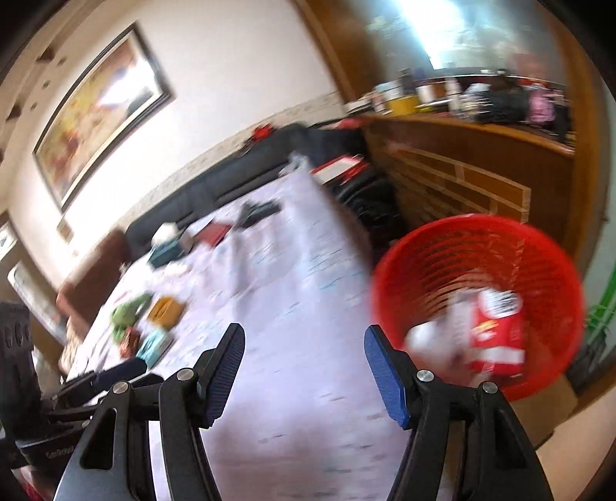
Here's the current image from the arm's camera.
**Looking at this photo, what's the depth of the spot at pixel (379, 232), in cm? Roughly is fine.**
~101 cm

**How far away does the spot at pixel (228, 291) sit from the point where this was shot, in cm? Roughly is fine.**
~38 cm

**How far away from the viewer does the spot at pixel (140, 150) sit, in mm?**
~1475 mm

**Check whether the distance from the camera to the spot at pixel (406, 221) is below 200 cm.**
yes

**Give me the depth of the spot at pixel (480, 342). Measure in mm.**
~185 mm

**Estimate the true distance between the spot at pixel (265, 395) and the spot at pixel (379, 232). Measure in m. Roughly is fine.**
~0.93 m

